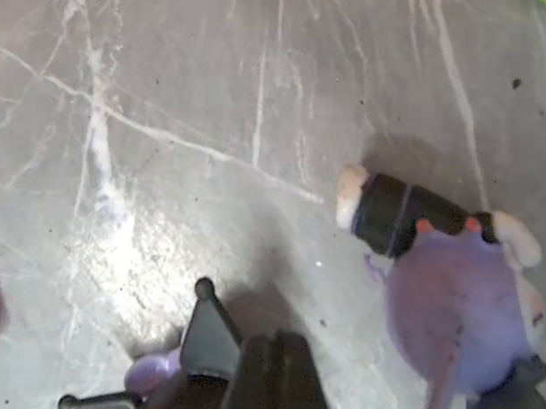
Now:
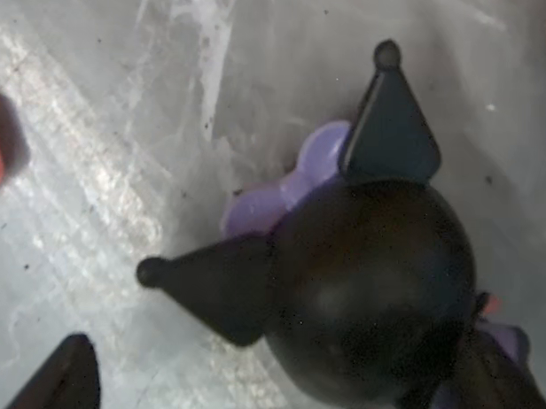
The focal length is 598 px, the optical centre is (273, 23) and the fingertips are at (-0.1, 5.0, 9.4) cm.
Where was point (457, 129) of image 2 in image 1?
[296, 282]
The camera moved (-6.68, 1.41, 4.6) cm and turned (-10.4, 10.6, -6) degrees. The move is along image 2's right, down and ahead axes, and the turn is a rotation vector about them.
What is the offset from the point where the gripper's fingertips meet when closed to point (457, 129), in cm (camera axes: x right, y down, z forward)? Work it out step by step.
Match in image 1: (296, 282)
Lens distortion: small
With the camera's turn undone = (296, 282) rotated by (10.4, -10.6, 6) degrees = (166, 159)
Disparity in x = 166 - 457 = -291 px
Pixels from centre = 166 - 273 = -107 px
Depth = (focal length · move right - pixels from centre · move ahead) / disparity = (598 · (-6.68) - (-107) · 4.6) / (-291) = (-3994.64 - (-492.2)) / (-291) = -3502.44 / (-291) = 12.0 cm
Right of the camera = (x - centre x) · depth / focal length = (457 - 273) · 12.0 / 598 = 3.7 cm
Down from the camera = (y - centre y) · depth / focal length = (129 - 23) · 12.0 / 598 = 2.1 cm
From the fingertips = (right, down, depth) - fingertips = (3.7, 2.1, 12.0) - (-0.1, 5.0, 9.4) = (3.8, -2.9, 2.6) cm
If I closed now, would that point be between the fingertips? no
